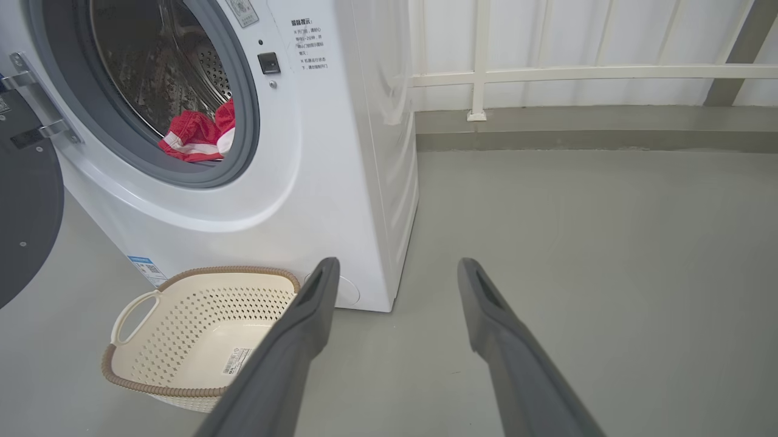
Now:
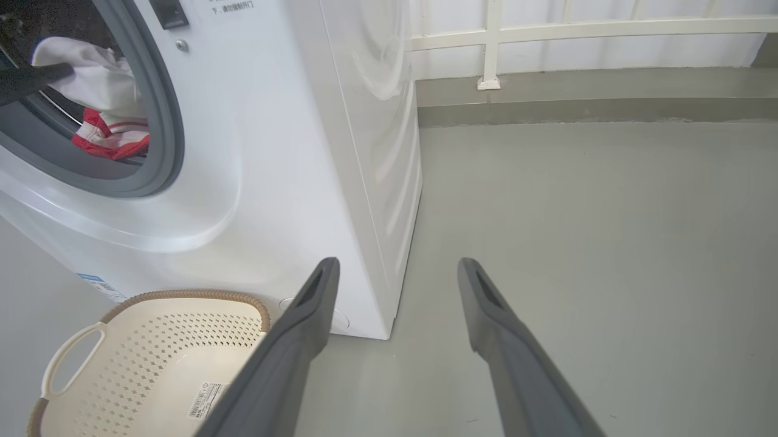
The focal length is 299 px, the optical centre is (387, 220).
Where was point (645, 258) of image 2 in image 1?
[598, 255]
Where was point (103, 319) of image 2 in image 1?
[159, 288]
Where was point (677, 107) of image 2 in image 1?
[635, 138]
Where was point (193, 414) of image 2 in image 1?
[226, 371]
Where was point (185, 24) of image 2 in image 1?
[278, 72]
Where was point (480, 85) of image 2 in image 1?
[469, 117]
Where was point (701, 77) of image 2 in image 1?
[657, 113]
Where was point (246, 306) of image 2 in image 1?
[281, 278]
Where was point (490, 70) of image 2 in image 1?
[477, 104]
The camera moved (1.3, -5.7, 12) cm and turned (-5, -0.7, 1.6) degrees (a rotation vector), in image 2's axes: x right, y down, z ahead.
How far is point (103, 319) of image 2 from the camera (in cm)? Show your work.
In image 1: (159, 288)
Lens distortion: too large to triangulate
Depth by eye ≈ 42.0 cm
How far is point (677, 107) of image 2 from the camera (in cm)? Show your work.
In image 1: (635, 138)
Lens distortion: too large to triangulate
Depth by eye ≈ 76.8 cm
